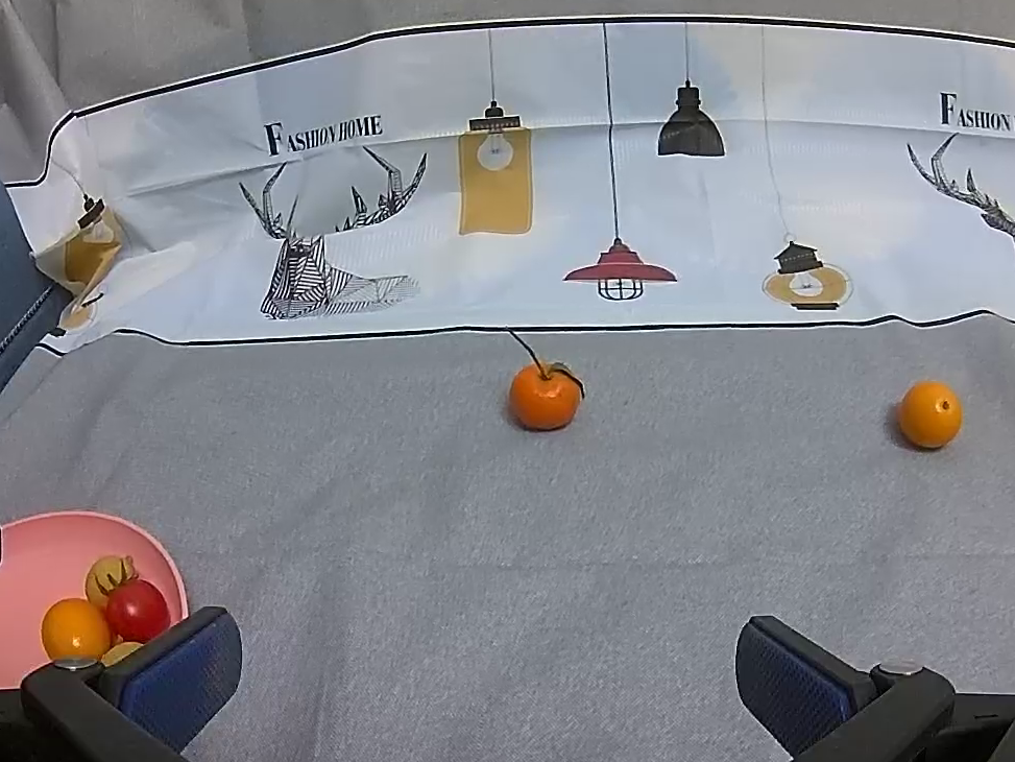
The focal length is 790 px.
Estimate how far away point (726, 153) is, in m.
0.61
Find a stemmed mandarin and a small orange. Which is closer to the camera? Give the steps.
Stemmed mandarin: pixel (546, 397), depth ~ 43.7 cm
Small orange: pixel (928, 412), depth ~ 38.8 cm
Compare the depths: 38.8 < 43.7
Closer to the camera: small orange
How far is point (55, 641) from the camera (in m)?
0.32
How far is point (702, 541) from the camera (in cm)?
37.0
